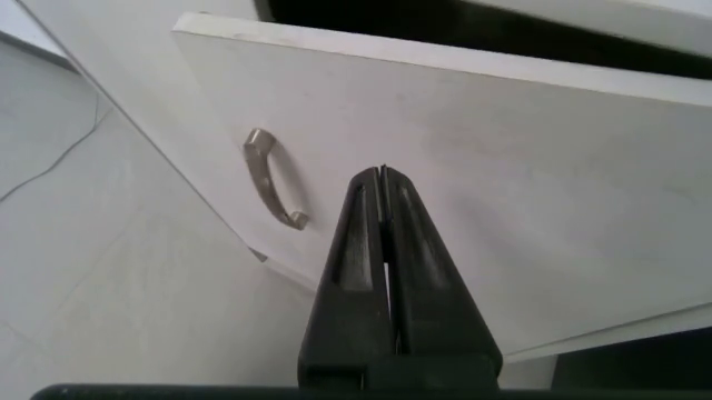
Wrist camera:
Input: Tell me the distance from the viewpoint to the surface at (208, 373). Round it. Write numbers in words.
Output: seventy-seven centimetres
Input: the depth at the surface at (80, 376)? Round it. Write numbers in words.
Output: eighty centimetres
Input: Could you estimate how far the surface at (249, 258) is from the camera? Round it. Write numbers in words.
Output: eighty-eight centimetres
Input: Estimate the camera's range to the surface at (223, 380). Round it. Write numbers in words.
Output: seventy-seven centimetres
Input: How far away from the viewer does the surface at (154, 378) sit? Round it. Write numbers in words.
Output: seventy-eight centimetres
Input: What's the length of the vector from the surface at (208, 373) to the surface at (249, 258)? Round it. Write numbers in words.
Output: twenty-six centimetres
